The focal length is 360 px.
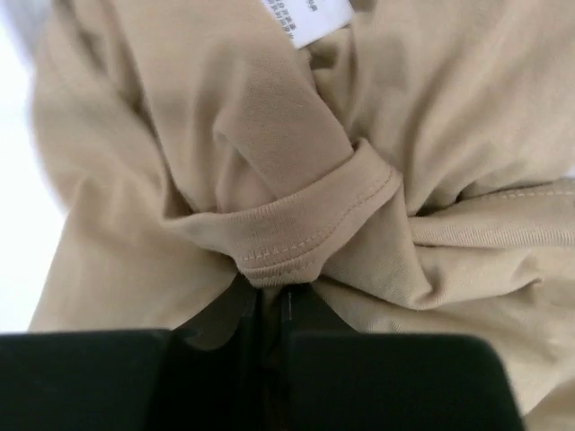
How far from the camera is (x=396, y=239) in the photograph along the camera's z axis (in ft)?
0.410

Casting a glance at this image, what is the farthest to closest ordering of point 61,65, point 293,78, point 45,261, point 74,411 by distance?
point 45,261
point 61,65
point 293,78
point 74,411

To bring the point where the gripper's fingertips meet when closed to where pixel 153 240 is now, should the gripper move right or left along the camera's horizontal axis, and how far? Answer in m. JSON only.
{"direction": "left", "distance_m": 0.049}

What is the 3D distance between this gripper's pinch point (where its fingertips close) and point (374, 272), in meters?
0.042

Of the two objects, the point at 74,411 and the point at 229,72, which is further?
the point at 229,72

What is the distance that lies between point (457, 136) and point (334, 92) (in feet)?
0.153

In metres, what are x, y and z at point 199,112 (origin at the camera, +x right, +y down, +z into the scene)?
(-0.031, -0.037, 0.123)

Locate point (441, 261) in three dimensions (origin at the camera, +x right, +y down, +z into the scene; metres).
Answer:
(0.055, 0.016, 0.128)

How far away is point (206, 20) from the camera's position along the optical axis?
12.0 cm

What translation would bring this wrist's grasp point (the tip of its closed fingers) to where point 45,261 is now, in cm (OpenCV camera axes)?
(-14.0, 0.7, 6.0)

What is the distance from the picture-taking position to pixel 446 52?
0.394 ft

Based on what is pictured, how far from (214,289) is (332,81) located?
0.091 meters

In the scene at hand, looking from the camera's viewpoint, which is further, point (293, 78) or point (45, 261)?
point (45, 261)

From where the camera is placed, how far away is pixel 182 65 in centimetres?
12.3

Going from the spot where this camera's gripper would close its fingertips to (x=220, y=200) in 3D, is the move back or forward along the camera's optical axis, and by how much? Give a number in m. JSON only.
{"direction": "back", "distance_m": 0.026}

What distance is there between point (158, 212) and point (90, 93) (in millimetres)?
54

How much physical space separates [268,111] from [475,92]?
0.072 meters

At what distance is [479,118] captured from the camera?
12.2cm

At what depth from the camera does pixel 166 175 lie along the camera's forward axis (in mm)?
134

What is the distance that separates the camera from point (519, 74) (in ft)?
0.392

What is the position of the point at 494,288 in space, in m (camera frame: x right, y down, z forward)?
(0.075, 0.026, 0.129)

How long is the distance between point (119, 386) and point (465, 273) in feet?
0.404

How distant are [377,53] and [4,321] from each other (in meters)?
0.274

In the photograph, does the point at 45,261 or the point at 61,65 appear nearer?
the point at 61,65

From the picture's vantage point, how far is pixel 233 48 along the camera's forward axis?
11.6cm

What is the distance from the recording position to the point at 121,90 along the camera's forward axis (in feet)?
0.452

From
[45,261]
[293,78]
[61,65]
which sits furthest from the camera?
[45,261]
